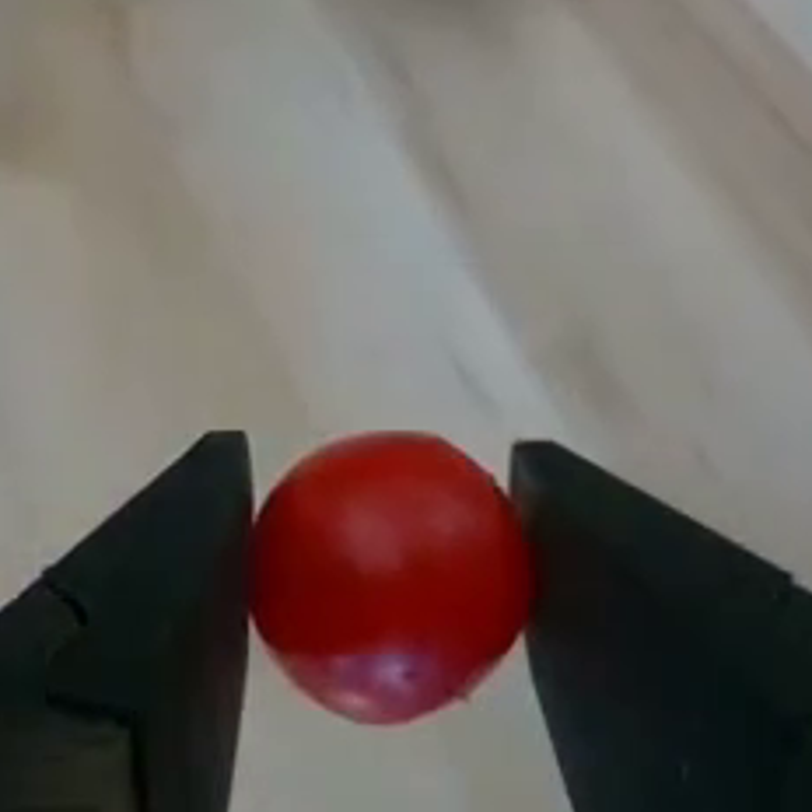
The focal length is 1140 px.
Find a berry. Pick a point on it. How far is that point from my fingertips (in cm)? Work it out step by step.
Where the fingertips would meet: at (384, 486), depth ≈ 11.0 cm
Berry: at (383, 575), depth ≈ 8.9 cm
Forward = object depth − fingertip depth = 8.9 − 11.0 = -2.1 cm
Right of the fingertips ≈ -0.2 cm
Down from the fingertips ≈ 0.4 cm
Total distance = √(forward² + right² + down²) = √((-2.1)² + (-0.2)² + 0.4²) = 2.1 cm
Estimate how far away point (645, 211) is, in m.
0.213
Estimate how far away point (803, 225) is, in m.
0.201
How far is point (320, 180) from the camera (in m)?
0.242
